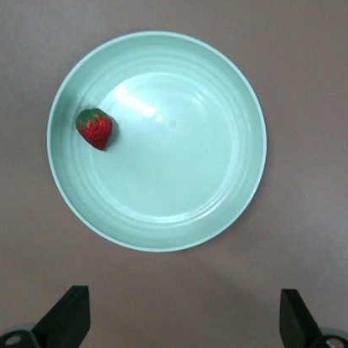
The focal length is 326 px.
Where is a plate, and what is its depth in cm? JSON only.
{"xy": [178, 172], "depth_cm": 32.0}
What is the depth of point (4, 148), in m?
0.32
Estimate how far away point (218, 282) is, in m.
0.34
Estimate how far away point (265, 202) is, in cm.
33.1
